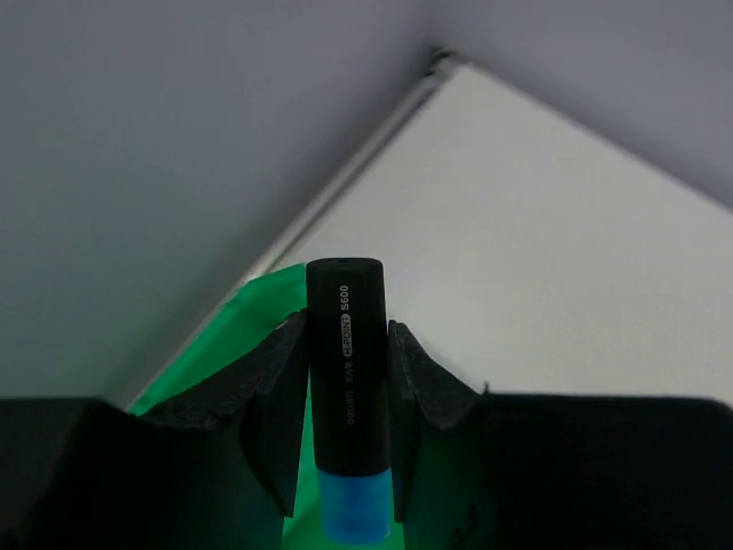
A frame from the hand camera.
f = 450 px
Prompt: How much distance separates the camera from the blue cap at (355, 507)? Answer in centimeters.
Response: About 14.0 centimeters.

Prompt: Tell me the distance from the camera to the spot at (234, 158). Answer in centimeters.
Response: About 35.4 centimeters.

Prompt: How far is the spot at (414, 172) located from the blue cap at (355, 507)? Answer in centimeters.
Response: About 33.7 centimeters.

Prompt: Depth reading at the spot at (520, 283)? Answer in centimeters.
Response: About 38.2 centimeters.

